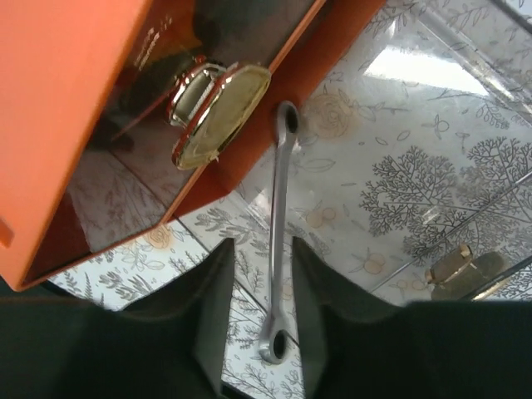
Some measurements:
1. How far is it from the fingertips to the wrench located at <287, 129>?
3.2 in
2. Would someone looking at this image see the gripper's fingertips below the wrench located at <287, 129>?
yes
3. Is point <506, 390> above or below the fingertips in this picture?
below
